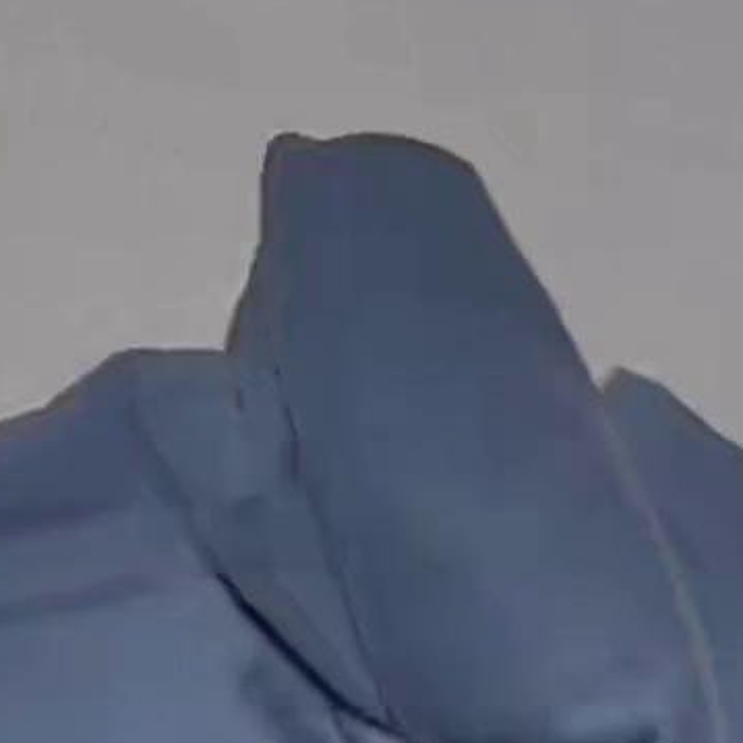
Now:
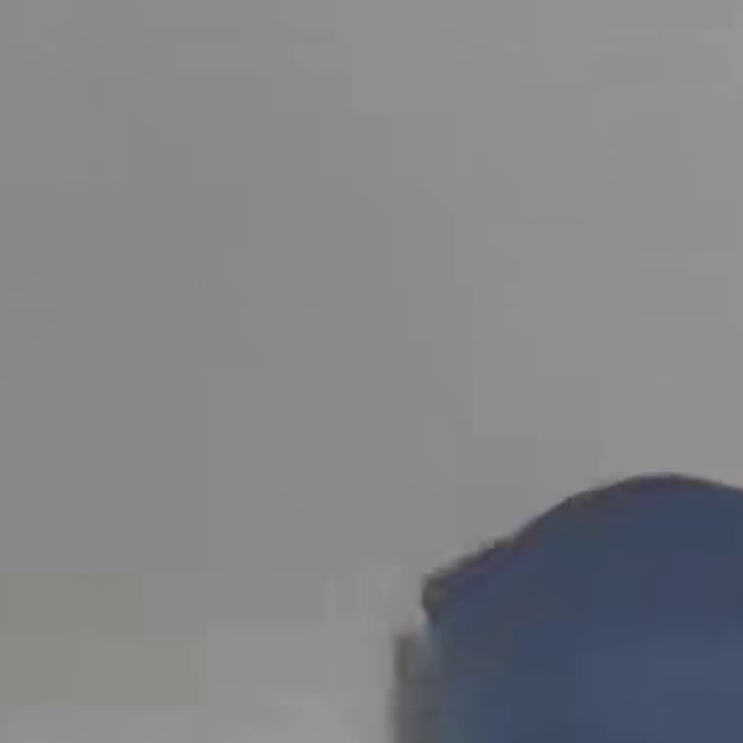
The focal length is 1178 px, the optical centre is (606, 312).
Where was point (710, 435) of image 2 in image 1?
out of view
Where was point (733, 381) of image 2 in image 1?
out of view
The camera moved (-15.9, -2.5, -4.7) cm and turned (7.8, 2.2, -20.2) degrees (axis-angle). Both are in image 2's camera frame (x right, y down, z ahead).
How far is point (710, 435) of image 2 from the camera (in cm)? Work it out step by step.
Match in image 1: out of view, so can't triangulate
Depth ≈ 22.3 cm
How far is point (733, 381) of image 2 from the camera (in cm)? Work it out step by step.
Match in image 1: out of view, so can't triangulate
Depth ≈ 23.4 cm
